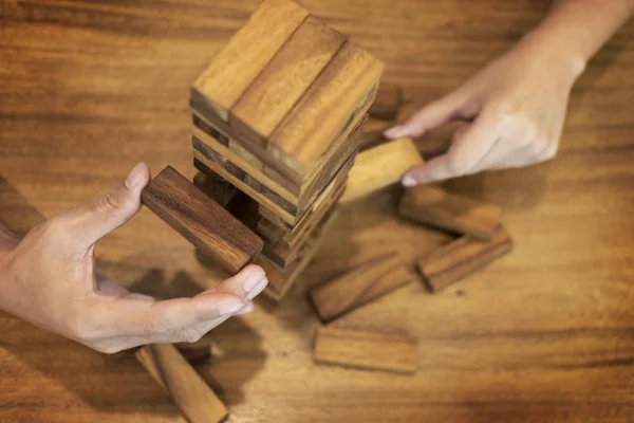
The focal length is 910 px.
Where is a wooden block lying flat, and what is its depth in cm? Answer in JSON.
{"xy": [327, 108], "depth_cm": 46.9}
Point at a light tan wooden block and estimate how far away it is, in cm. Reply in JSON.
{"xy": [366, 350], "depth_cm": 62.5}
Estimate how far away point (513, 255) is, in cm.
66.8
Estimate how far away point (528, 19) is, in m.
0.729
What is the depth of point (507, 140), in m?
0.639
